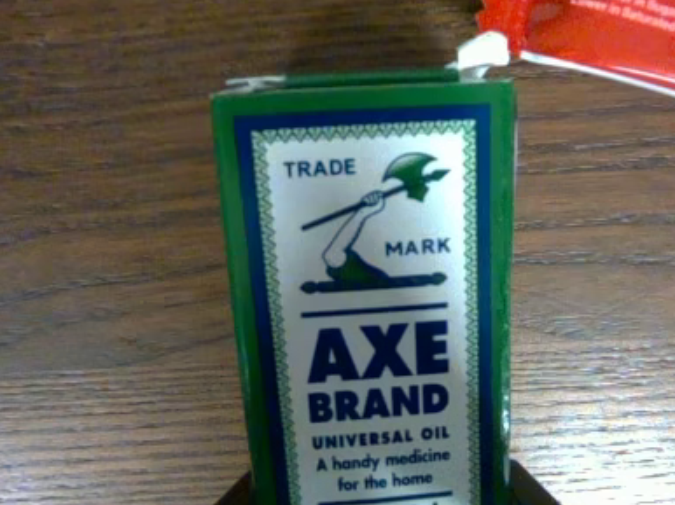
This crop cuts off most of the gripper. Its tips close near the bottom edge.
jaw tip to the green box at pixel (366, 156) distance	5.9cm.
